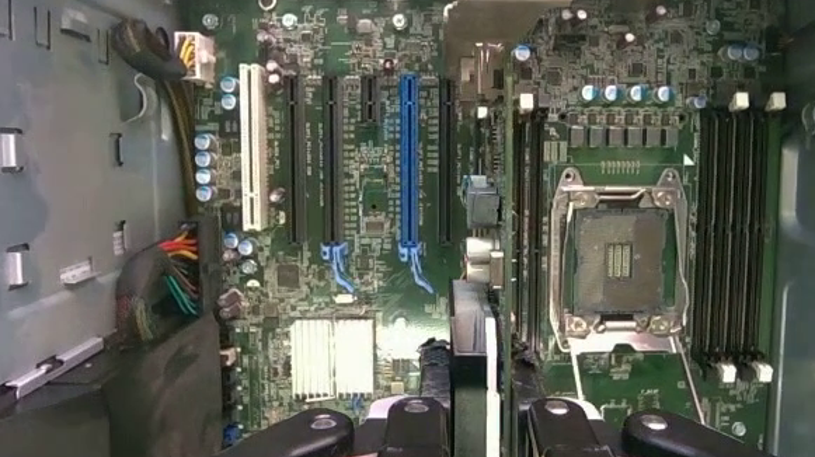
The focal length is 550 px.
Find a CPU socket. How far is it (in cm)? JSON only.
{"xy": [619, 290], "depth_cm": 30.6}
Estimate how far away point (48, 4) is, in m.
0.194
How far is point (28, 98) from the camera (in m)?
0.186
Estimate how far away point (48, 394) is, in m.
0.180
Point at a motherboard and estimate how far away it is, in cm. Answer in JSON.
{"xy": [354, 166], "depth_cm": 29.9}
